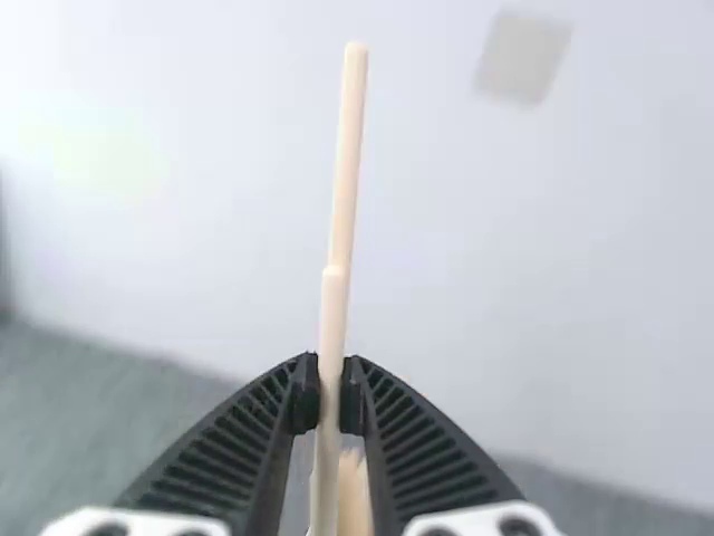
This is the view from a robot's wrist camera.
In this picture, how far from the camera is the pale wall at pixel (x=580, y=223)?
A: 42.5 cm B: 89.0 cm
A
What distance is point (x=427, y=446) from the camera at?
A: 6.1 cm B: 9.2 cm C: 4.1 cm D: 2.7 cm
B
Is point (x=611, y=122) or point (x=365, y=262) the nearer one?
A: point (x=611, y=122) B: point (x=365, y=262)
A
